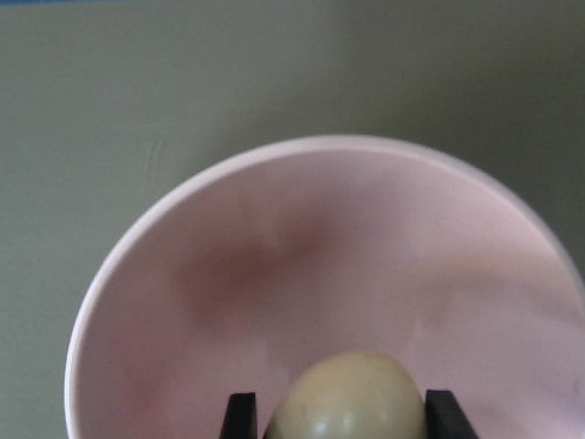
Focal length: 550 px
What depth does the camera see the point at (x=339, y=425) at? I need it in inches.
5 in from the camera.
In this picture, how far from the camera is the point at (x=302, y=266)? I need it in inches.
I'd estimate 7 in.
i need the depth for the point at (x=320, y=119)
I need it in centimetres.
Its depth is about 18 cm.
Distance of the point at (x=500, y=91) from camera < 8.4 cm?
no
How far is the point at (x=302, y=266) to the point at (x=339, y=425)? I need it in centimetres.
That's roughly 6 cm.
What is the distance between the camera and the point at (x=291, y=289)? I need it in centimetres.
It's about 18 cm away.
